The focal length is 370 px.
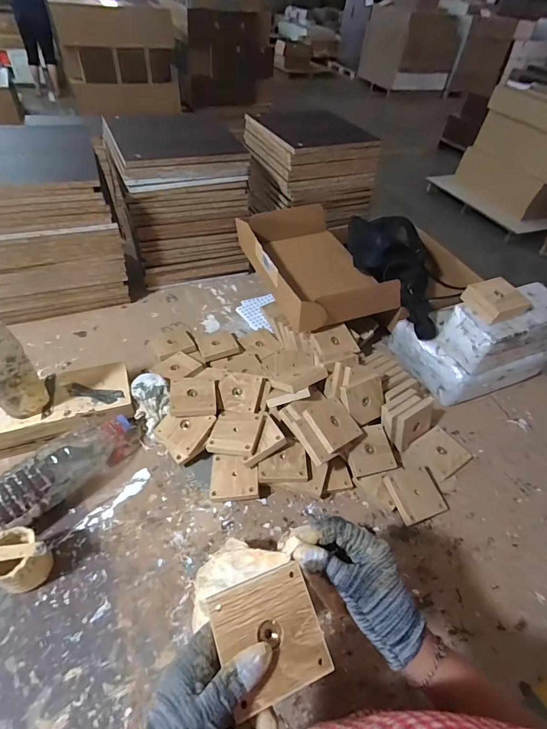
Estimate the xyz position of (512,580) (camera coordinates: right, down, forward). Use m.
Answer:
(0.373, 0.336, 0.579)

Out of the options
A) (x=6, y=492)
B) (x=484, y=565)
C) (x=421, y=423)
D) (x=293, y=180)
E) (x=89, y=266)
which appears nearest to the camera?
(x=6, y=492)

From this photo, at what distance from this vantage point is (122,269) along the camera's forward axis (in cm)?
86.3

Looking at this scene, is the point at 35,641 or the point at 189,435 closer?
the point at 35,641

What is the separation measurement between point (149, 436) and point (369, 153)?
93.6cm

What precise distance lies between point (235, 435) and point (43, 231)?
0.55m

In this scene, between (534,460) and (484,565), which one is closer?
(484,565)

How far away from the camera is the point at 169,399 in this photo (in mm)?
690

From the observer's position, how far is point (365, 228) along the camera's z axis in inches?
36.10

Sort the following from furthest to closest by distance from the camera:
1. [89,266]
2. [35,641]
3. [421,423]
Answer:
[89,266], [421,423], [35,641]

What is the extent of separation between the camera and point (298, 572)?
0.32m

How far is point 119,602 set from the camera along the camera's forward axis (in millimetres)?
516

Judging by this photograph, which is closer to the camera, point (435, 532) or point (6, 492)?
point (6, 492)

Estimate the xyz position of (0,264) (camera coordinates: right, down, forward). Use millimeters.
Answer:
(-545, -199, 744)

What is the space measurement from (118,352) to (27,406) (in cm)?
24.3

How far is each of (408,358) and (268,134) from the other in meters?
0.69

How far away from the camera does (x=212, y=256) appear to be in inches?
39.26

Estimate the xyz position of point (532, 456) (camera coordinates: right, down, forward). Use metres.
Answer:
(0.530, 0.188, 0.762)

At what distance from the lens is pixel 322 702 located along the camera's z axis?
1.466ft

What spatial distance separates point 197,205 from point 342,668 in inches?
36.22

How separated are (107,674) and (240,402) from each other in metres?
0.42

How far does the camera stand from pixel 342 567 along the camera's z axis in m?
0.36

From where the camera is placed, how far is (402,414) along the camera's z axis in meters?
0.68
